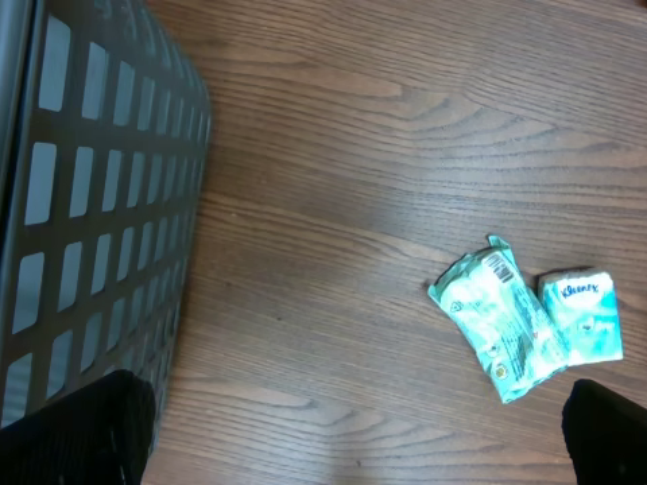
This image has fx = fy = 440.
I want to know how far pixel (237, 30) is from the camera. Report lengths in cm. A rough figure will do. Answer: 36 centimeters.
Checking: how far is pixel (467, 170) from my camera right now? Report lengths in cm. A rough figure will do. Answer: 36 centimeters.
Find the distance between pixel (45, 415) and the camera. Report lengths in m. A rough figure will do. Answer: 0.07 meters.
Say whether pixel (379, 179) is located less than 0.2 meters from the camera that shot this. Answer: No.
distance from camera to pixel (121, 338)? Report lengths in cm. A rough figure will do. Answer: 24 centimeters.
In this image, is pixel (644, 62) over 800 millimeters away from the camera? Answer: No.
